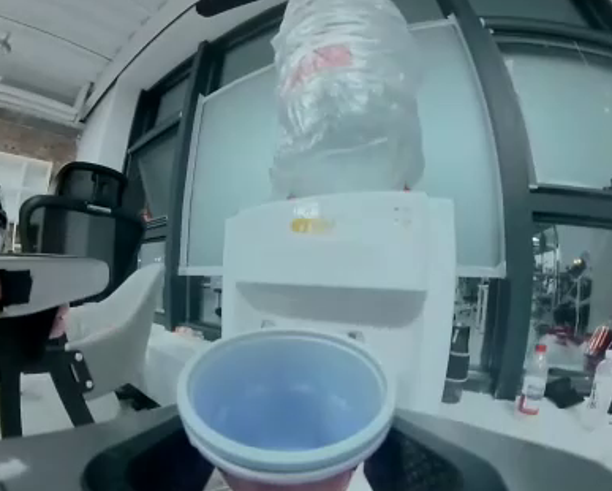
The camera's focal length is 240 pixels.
> Give me the depth of pixel [215, 86]. Reply in plain English.
About 63.4 inches.
> Which is the far one, pixel [508, 331] or pixel [147, 322]? Reply in plain English.
Looks like pixel [508, 331].
> Tell me the distance from the camera to pixel [392, 363]. Reply in plain English.
I'd estimate 9.7 inches.
> How far away does pixel [334, 298] sit from the point where this was shot? Reply in plain English.
It's about 11.3 inches away.
> Need depth of pixel [367, 328] from the camera. Reply in plain English.
The depth is 10.5 inches.
> What distance is there between pixel [367, 328] and pixel [392, 363]? Reply in plain English.
About 2.0 inches.
> Taking 5 inches as the threshold, is pixel [342, 328] beyond it from the camera?
Yes
